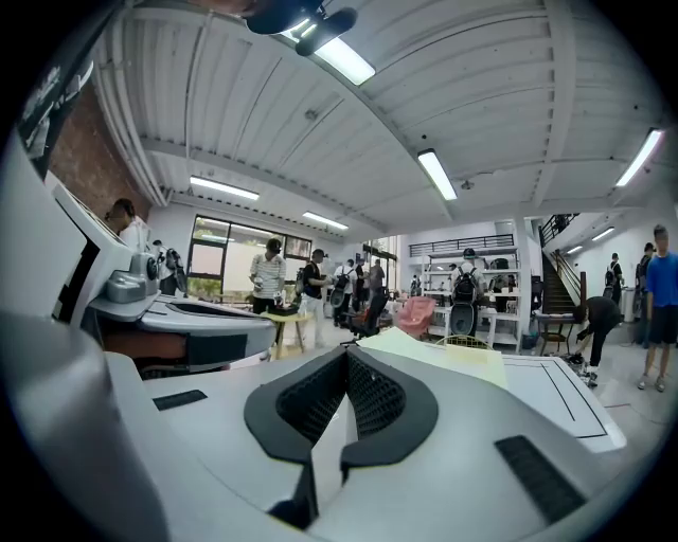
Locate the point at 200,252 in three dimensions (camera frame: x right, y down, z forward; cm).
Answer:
(-366.1, -45.1, 316.7)

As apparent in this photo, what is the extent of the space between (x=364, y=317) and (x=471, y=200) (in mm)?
3065

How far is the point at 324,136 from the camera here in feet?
5.222

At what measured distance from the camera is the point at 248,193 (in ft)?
7.526

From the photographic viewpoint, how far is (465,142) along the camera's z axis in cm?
136.5

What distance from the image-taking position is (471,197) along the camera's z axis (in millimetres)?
2463

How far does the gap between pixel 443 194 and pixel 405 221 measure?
205.9 cm

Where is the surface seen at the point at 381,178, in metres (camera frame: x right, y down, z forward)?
(0.565, -1.508, 2.376)

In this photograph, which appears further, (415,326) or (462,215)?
(462,215)

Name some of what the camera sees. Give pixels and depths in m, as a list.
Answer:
- folder [450, 357]: 0.584 m

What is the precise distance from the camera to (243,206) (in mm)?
3506

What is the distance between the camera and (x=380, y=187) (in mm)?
2655

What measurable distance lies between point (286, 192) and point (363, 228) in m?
2.684

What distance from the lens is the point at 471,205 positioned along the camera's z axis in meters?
2.744

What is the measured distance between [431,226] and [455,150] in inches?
90.94

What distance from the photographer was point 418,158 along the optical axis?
57.15 inches

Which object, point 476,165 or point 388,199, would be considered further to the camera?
point 388,199
